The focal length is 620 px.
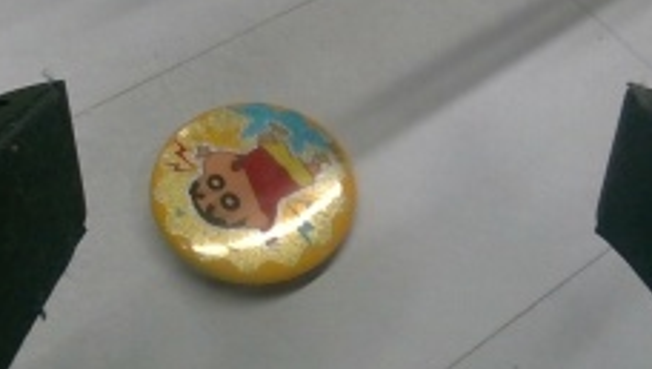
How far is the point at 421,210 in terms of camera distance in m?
0.14

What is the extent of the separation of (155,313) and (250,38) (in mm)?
72

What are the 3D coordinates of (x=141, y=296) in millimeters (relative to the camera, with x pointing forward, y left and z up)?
(126, 38, -23)

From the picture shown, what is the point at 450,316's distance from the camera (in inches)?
5.03

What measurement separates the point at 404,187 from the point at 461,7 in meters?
0.06

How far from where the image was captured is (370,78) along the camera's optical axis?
153 mm

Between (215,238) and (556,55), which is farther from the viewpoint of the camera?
(556,55)

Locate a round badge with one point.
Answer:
(253, 193)

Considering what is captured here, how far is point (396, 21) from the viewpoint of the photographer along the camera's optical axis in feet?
0.53

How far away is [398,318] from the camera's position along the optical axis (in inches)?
4.99

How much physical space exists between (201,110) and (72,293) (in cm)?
5.1

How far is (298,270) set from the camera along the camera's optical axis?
12.4cm

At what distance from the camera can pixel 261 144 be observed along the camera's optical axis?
13.6 cm

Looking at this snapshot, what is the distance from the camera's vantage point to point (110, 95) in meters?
0.15

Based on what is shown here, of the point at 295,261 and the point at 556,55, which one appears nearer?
the point at 295,261

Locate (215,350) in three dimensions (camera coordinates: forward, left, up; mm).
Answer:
(122, 22, -33)

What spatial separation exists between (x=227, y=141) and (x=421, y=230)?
0.152ft

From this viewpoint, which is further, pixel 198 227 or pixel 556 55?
pixel 556 55
